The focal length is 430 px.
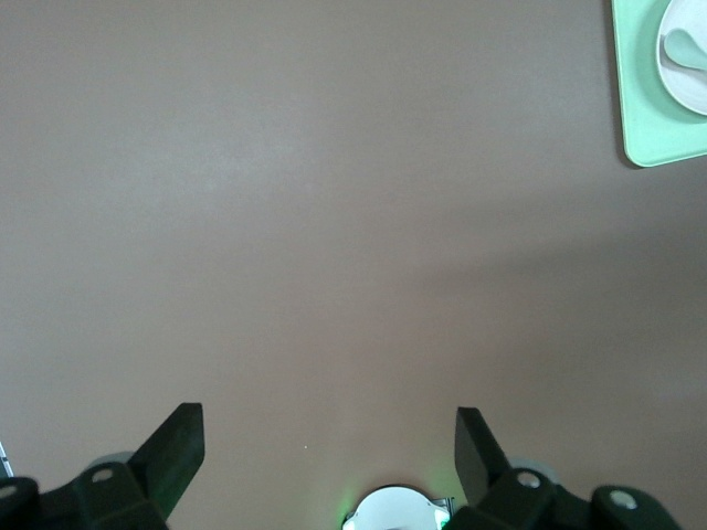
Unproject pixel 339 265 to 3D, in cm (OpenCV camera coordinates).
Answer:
(-2.6, -0.6, 65.6)

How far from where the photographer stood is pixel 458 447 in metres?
0.147

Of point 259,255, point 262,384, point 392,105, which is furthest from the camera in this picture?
point 262,384

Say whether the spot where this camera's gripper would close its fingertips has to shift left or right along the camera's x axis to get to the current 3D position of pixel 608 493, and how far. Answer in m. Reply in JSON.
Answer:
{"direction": "right", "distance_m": 0.069}

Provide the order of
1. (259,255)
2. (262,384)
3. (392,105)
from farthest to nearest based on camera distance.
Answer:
(262,384) → (259,255) → (392,105)

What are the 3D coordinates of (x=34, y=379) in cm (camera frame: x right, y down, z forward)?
(-53.7, 18.3, 70.7)

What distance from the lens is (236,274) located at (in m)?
0.663

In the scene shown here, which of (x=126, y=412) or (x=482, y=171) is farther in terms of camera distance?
(x=126, y=412)

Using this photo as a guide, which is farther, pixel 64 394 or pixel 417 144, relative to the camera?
pixel 64 394

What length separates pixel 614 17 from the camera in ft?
1.881

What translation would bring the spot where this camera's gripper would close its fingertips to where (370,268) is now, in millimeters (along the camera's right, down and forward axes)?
(31, -64, 492)

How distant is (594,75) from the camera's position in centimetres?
59.2

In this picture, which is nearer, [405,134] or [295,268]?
[405,134]

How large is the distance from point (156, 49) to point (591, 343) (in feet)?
2.573

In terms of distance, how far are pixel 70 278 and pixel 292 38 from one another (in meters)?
0.501

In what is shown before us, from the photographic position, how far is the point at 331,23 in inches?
23.04

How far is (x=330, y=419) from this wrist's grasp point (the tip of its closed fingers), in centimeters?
57.8

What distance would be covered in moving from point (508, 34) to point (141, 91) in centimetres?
52.2

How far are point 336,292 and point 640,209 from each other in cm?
46.9

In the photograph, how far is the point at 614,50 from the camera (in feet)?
1.918

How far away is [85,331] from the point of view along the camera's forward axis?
2.258 feet

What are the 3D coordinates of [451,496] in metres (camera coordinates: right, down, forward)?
(0.163, 0.392, 0.736)

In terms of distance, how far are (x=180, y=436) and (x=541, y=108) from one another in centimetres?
63.2

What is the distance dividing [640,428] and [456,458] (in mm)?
726

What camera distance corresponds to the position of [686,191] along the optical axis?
2.037 ft

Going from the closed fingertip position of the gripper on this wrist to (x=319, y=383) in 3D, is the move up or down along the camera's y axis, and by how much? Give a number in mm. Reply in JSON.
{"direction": "down", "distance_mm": 123}

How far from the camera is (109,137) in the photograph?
0.624m
